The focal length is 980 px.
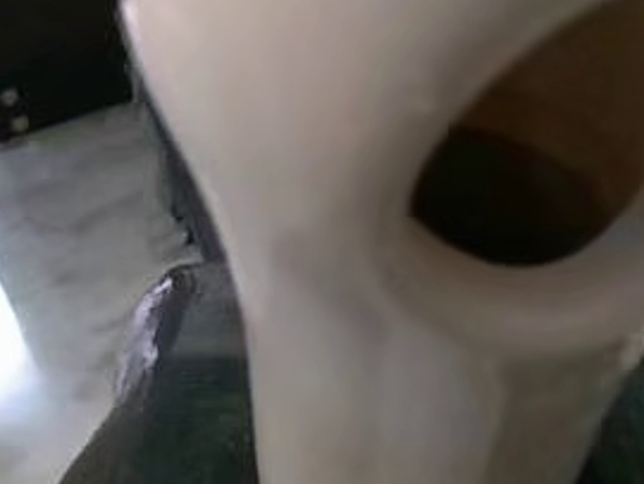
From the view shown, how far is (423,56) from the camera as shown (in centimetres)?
5.0

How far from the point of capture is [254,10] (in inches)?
2.03

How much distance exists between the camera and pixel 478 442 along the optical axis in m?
0.055

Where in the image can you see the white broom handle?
(490, 115)

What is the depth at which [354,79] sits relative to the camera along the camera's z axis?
5.0 centimetres

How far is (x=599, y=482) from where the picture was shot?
0.063 metres

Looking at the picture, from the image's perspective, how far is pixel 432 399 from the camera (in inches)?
2.09

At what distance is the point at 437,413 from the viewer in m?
0.053

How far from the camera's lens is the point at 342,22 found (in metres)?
0.050
